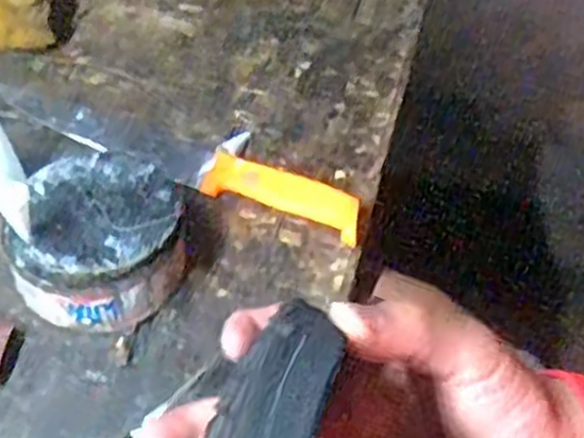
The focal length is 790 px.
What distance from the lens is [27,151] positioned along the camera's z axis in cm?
58.0

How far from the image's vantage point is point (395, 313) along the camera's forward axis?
10.00 inches

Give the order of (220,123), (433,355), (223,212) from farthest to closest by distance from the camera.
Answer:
(220,123)
(223,212)
(433,355)

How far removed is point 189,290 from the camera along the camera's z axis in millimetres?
495

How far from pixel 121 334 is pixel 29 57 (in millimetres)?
266

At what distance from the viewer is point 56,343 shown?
0.470m

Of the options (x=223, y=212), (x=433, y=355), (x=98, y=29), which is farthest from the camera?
(x=98, y=29)

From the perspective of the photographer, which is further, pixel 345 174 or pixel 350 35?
pixel 350 35

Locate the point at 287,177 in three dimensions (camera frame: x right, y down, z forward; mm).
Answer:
(-3, -29, 549)

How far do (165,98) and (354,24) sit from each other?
18.3 centimetres

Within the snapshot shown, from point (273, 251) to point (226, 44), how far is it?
21.4 centimetres

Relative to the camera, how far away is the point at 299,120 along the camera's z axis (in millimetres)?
608

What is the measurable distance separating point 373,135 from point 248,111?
0.325 ft

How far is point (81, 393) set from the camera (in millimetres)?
454

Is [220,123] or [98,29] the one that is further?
[98,29]

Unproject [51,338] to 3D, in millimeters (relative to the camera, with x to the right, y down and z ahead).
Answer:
(-143, 71, 472)

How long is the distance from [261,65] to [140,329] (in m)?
0.262

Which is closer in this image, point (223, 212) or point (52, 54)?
point (223, 212)

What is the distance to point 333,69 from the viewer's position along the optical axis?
64.5 centimetres

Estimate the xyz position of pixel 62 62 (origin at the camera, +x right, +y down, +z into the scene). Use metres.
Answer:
(-0.182, -0.125, 0.631)

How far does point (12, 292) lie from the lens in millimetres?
496

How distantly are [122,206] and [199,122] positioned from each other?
0.490 feet

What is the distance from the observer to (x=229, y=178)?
1.819ft
